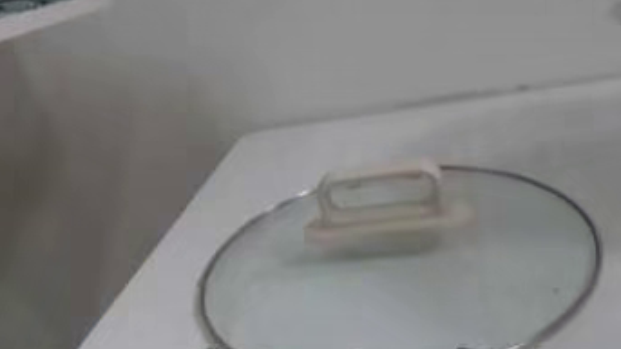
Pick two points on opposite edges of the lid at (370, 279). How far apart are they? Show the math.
True size: about 27.3 cm
Endpoints: (200, 304), (600, 247)
Apparent size = sqrt((600 - 200)^2 + (304 - 247)^2) = 404 px
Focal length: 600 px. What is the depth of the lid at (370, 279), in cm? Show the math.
Depth = focal length * true size / apparent size = 600 * 27.3 / 404 = 40.5 cm
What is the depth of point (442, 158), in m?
0.582
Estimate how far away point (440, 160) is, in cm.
57.7
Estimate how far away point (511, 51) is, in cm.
69.8
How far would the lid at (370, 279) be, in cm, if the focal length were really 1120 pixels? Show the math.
Depth = focal length * true size / apparent size = 1120 * 27.3 / 404 = 75.7 cm
